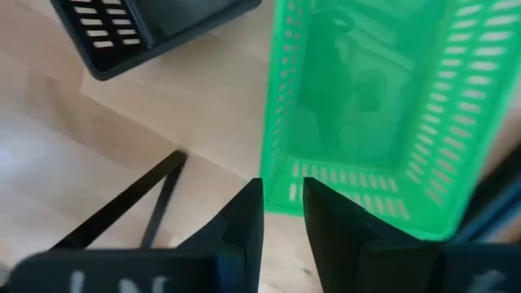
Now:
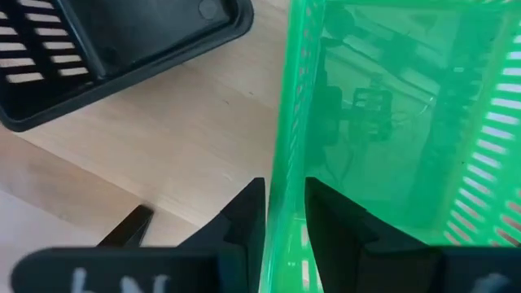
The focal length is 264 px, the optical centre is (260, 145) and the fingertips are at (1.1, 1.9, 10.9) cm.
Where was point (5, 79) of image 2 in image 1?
[92, 44]
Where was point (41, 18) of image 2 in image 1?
[108, 1]
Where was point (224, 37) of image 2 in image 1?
[240, 9]
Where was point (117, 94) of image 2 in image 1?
[160, 60]
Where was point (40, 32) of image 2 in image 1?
[109, 12]
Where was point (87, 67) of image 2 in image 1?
[140, 38]
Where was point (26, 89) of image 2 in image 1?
[104, 52]
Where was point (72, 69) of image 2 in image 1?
[130, 39]
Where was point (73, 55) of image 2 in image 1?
[131, 29]
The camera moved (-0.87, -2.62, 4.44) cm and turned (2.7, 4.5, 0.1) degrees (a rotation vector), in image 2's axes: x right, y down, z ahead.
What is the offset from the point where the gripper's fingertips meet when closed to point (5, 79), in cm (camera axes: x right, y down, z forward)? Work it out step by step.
Same point in image 1: (92, 44)
Lens distortion: small
With the camera's turn undone = (92, 44) rotated by (-2.7, -4.5, -0.1) degrees = (64, 53)
Parallax in x = 64 − 5 = 59 px
Pixels from centre = 64 − 260 = -196 px
Depth = (focal length × move right − pixels from centre × move ahead) / parallax = (264 × (-0.87) − (-196) × 4.44) / 59 = (-229.68 − (-870.24)) / 59 = 640.56 / 59 = 10.9 cm
Right of the camera ≈ -10.7 cm
Down from the camera ≈ -2.7 cm
From the fingertips = (right, down, depth) − fingertips = (-10.7, -2.7, 10.9) − (1.1, 1.9, 10.9) = (-11.8, -4.6, 0.0) cm
Would closing now pinch that exact spot? no
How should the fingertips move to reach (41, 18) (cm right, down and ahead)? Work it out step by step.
Same point in image 1: (108, 1)
Lens distortion: small
With the camera's turn undone = (108, 1) rotated by (-2.7, -4.5, -0.1) degrees = (83, 10)
Parallax in x = 83 − 41 = 42 px
Pixels from centre = 83 − 260 = -177 px
Depth = (focal length × move right − pixels from centre × move ahead) / parallax = (264 × (-0.87) − (-177) × 4.44) / 42 = (-229.68 − (-785.88)) / 42 = 556.2 / 42 = 13.2 cm
Right of the camera ≈ -11.1 cm
Down from the camera ≈ -6.4 cm
From the fingertips = (right, down, depth) − fingertips = (-11.1, -6.4, 13.2) − (1.1, 1.9, 10.9) = (-12.2, -8.3, 2.3) cm
Would closing now pinch that exact spot? no
